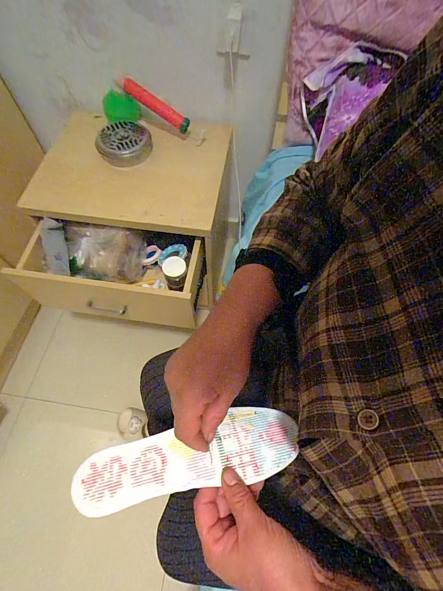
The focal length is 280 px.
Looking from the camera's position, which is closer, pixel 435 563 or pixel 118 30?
pixel 435 563

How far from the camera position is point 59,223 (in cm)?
73.8

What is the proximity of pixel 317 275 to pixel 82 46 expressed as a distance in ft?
2.976

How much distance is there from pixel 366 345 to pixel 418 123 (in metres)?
0.170

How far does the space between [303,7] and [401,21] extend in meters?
0.190

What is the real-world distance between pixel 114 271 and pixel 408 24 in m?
0.794

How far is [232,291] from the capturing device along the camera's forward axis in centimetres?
29.1

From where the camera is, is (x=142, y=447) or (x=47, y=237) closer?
(x=142, y=447)

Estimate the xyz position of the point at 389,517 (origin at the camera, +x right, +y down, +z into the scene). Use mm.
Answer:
(101, 135, 157)

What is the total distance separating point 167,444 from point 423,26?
2.856 feet

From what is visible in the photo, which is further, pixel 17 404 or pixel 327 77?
pixel 17 404

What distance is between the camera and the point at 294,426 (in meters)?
0.279

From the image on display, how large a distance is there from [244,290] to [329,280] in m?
0.083

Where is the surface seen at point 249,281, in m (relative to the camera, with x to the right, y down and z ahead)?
(0.028, -0.012, 0.288)

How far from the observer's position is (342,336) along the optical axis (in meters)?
0.265

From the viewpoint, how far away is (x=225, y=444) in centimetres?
25.3

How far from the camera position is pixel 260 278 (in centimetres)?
28.6

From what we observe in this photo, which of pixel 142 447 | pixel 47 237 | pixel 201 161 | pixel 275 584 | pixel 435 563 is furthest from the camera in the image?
pixel 201 161

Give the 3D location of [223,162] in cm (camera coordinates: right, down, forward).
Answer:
(0.5, -39.8, 91.4)

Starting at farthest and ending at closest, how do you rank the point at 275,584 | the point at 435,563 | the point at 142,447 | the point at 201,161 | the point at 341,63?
the point at 201,161 > the point at 341,63 > the point at 142,447 > the point at 275,584 > the point at 435,563

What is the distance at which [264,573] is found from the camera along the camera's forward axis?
0.185 m

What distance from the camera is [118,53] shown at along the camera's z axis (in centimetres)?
85.3

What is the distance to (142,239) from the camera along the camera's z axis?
2.619 feet
